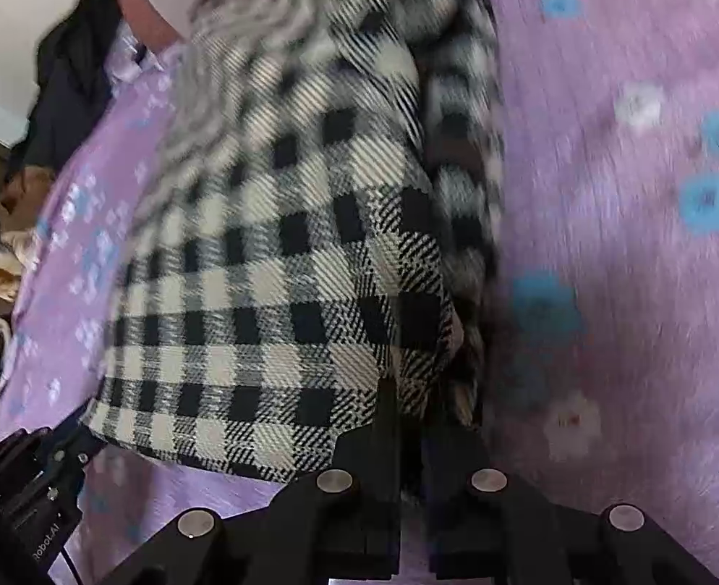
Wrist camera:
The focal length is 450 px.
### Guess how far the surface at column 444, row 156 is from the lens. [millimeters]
about 143 mm

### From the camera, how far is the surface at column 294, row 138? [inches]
about 6.3 in

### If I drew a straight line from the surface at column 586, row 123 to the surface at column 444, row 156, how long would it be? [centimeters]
about 6.5 cm

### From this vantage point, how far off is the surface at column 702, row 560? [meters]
about 0.077 m

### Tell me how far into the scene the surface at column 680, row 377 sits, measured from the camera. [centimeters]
about 10.3 cm

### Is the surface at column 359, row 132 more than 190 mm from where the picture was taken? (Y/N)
N

